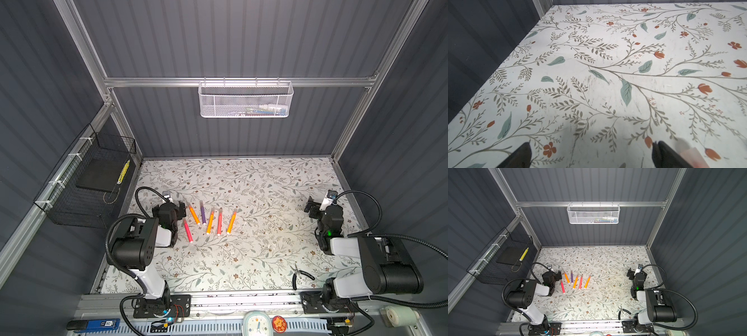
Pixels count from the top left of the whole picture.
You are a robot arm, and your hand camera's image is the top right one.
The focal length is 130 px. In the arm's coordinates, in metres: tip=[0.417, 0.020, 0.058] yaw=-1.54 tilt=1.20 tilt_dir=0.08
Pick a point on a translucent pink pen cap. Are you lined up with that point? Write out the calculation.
Translucent pink pen cap: at (693, 156)
Where the gripper would land if it went straight down: (597, 162)
Gap right in the image ≈ 0.092 m
Gap up in the image ≈ 0.001 m
Image right, in the arm's axes = (cos(yaw), sin(yaw)) = (cos(-1.54), sin(-1.54)) = (0.031, -1.000)
Image up, in the arm's axes = (-sin(yaw), cos(yaw)) = (1.000, 0.031)
Move = gap right * image right + gap up * image up = 0.092 * (0.031, -1.000) + 0.001 * (1.000, 0.031) = (0.004, -0.092) m
Target = tip + move = (0.417, 0.020) + (0.004, -0.092) = (0.421, -0.072) m
Length of the move = sqrt(0.004^2 + (-0.092)^2) = 0.092 m
Lined up (within 0.02 m)? 0.092 >= 0.02, so no
